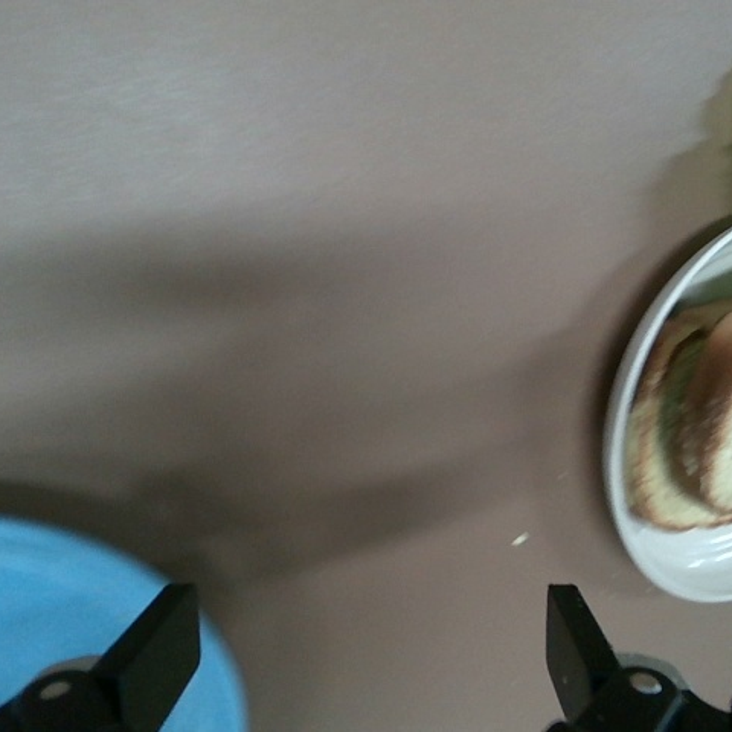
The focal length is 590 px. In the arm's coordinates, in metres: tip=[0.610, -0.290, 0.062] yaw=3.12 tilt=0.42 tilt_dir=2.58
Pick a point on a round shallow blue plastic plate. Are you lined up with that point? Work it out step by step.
Round shallow blue plastic plate: pixel (22, 598)
Where the gripper would land: (317, 481)
Offset right in the image: about -0.102 m
Offset up in the image: about -0.016 m
Image right, in the arm's axes = (cos(yaw), sin(yaw)) = (cos(3.12), sin(3.12)) = (-1.000, 0.022)
Image up, in the arm's axes = (-sin(yaw), cos(yaw)) = (-0.022, -1.000)
Move = offset right * image right + offset up * image up = -0.102 * (-1.000, 0.022) + (-0.016) * (-0.022, -1.000) = (0.102, 0.014) m
Target = tip + move = (0.610, -0.290) + (0.102, 0.014) = (0.712, -0.276) m
Length of the move = sqrt(0.102^2 + 0.014^2) = 0.103 m
Lined up (within 0.02 m)? 0.103 >= 0.02, so no
